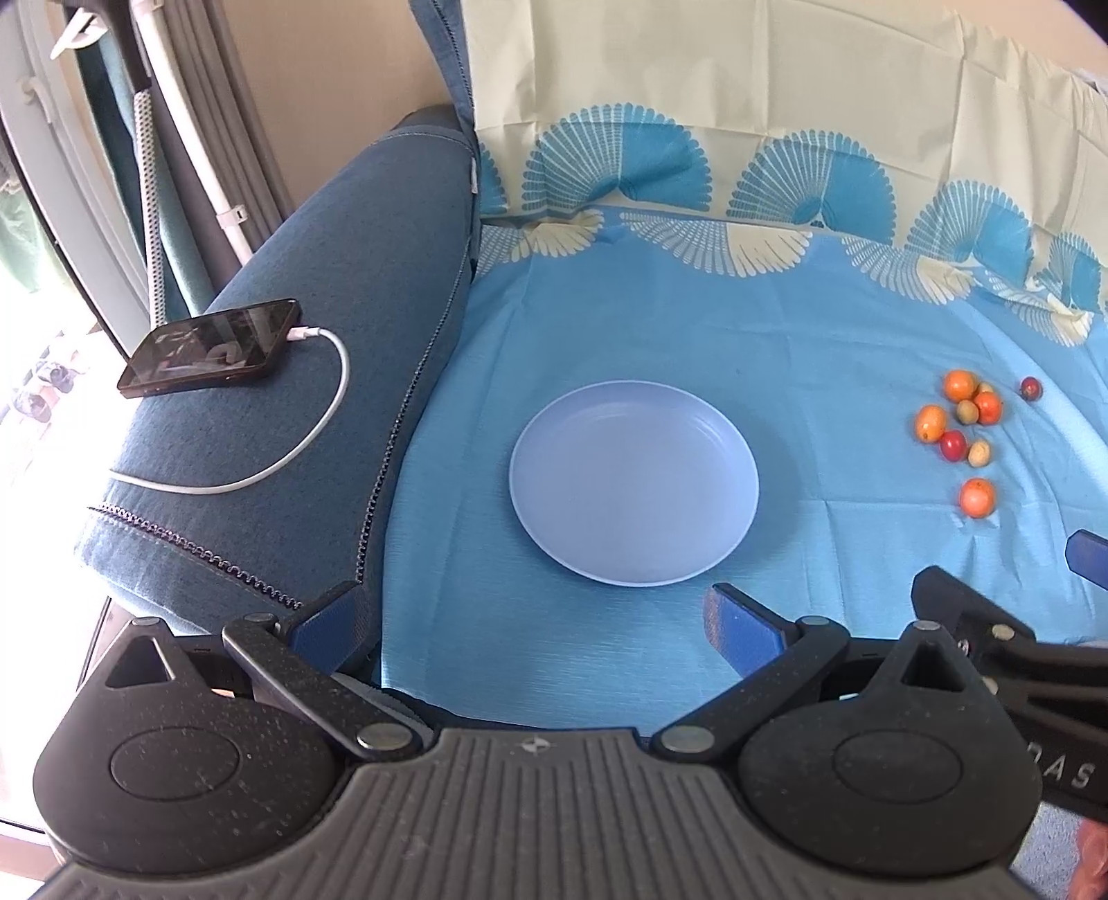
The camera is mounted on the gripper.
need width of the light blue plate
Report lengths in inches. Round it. 8 inches or so.
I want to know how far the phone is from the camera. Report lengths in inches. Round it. Its depth is about 12 inches.
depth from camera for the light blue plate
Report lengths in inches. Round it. 16 inches or so.
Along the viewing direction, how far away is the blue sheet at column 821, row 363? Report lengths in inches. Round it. The camera is 19 inches from the blue sheet.
